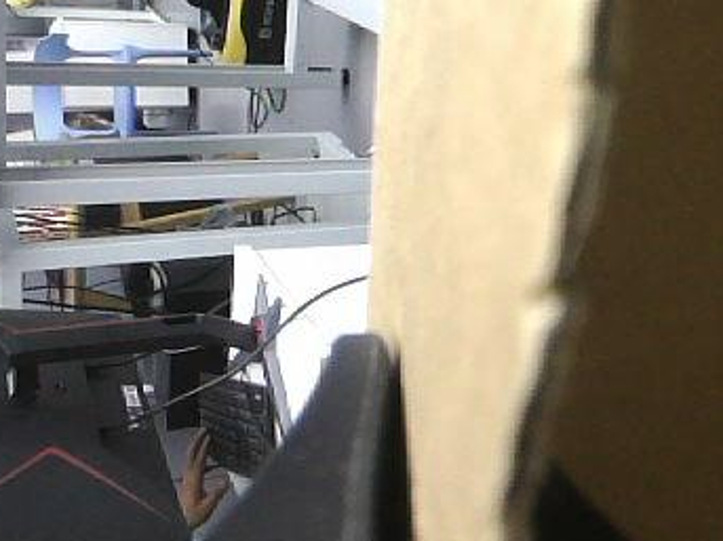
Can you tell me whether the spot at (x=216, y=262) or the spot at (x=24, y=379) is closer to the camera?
the spot at (x=24, y=379)
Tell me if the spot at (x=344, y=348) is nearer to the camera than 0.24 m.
yes
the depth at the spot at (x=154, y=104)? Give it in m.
~4.82 m
